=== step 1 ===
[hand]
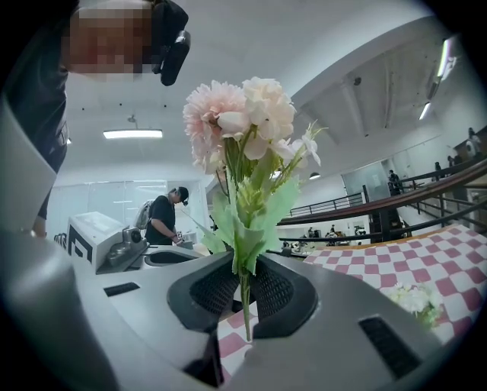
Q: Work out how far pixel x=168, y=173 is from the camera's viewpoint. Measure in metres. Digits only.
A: 2.79
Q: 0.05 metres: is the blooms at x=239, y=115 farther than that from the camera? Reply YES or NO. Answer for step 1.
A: YES.
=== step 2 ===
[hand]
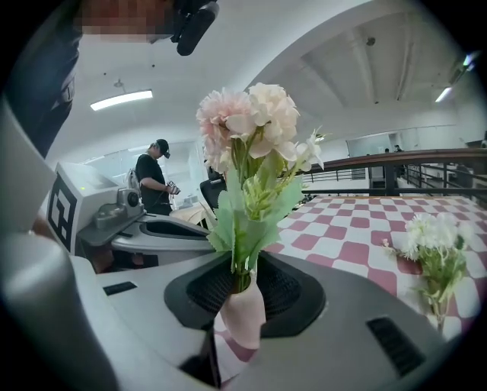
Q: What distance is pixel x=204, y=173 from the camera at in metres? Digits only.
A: 3.17
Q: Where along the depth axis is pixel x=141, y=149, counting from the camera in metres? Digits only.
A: 2.26
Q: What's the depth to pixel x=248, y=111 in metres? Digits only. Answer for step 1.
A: 0.08
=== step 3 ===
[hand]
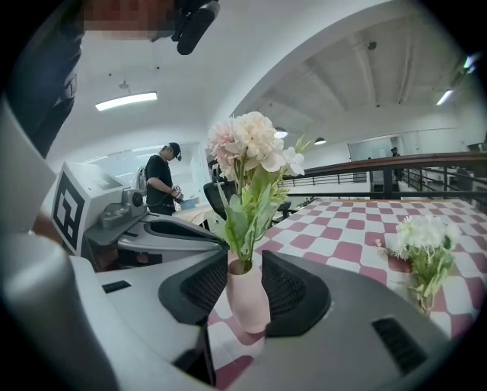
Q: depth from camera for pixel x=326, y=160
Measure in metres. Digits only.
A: 4.37
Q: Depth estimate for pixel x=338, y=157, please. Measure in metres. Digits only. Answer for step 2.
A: 4.00
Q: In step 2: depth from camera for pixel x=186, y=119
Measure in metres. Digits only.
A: 2.53
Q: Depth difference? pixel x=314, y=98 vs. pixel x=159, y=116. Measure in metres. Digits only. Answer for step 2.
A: 0.49
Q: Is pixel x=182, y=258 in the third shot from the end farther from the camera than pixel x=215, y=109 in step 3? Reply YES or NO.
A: NO.
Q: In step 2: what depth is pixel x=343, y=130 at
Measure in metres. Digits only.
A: 3.31
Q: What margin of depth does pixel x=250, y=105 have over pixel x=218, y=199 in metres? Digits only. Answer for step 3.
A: 0.64
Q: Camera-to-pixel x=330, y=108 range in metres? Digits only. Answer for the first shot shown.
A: 2.14
